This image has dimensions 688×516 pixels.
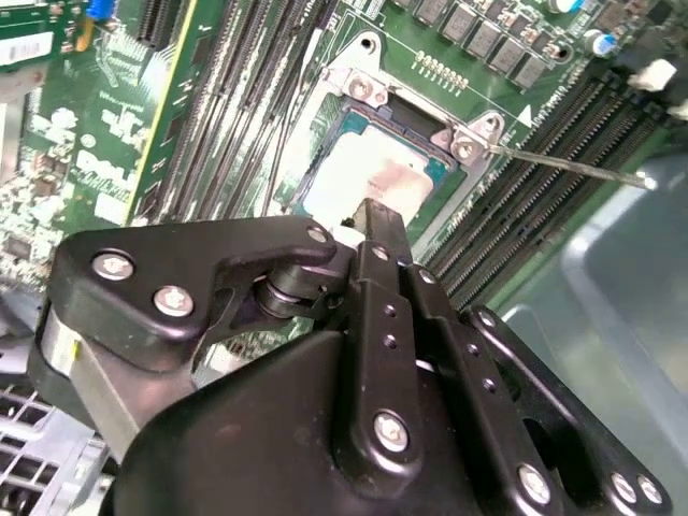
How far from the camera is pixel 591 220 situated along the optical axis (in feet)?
0.61

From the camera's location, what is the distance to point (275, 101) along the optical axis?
0.16 metres

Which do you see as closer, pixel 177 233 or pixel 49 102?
pixel 177 233

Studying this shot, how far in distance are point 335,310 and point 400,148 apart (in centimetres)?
7.7

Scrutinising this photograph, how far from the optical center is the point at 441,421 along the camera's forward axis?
8.2 centimetres

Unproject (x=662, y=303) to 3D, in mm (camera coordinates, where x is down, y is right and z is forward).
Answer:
(17, 108, 142)

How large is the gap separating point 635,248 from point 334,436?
15.2 centimetres

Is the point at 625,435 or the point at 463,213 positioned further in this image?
the point at 463,213

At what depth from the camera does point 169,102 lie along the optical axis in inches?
5.46

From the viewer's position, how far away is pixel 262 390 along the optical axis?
0.223 feet

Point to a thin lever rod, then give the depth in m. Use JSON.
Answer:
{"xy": [571, 163], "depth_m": 0.127}

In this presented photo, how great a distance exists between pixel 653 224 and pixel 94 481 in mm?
299

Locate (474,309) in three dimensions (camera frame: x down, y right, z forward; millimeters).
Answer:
(16, 39, 125)

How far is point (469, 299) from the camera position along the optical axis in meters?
0.21

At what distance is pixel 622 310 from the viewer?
0.15 meters

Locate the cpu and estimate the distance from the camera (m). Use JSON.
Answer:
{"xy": [371, 172], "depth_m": 0.170}

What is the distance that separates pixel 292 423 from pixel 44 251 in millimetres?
202

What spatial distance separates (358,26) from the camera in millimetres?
148

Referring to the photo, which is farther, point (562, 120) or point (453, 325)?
point (562, 120)
